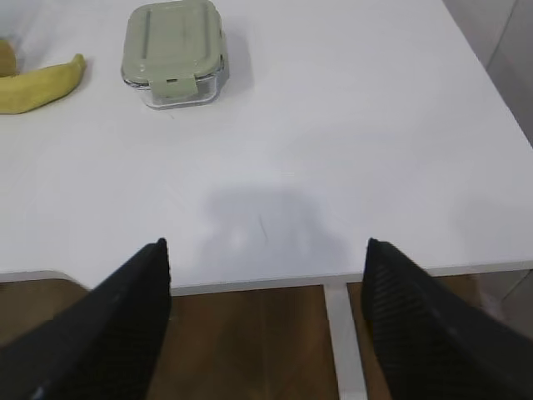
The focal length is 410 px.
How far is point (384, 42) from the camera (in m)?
0.51
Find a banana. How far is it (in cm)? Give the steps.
Position in the image: (25, 92)
Opposite edges: (37, 70), (47, 102)
Size in the image = sqrt((47 - 37)^2 + (102 - 70)^2) = 34 px
True size: about 3.6 cm
Distance = focal length * true size / size in the image = 410 * 3.6 / 34 = 43.4 cm
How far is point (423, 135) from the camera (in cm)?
41.4
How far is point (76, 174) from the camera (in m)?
0.40
